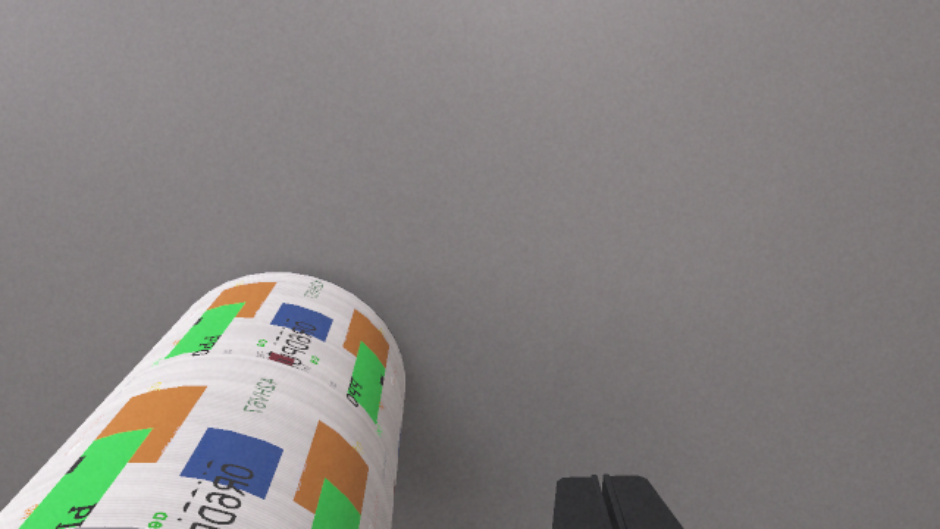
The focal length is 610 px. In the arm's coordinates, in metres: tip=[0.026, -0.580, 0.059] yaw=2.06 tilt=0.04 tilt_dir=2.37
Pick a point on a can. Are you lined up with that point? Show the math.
Can: pixel (240, 422)
Spot straight below the gripper: (525, 277)
Error right in the picture ~ -0.063 m
Error up in the picture ~ 0.005 m (as if seen from straight overhead; perspective puts the point's pixel below the landing spot)
Picture right, in the arm's axes = (cos(yaw), sin(yaw)) = (cos(2.06), sin(2.06)) = (-0.470, 0.883)
Picture up, in the arm's axes = (-sin(yaw), cos(yaw)) = (-0.883, -0.470)
Move = error right * picture right + error up * picture up = -0.063 * (-0.470, 0.883) + 0.005 * (-0.883, -0.470) = (0.025, -0.058) m
Goal = tip + move = (0.026, -0.580) + (0.025, -0.058) = (0.051, -0.638) m
Distance to move = sqrt(0.025**2 + (-0.058)**2) = 0.063 m
Lined up (within 0.02 m)? 0.063 >= 0.02, so no
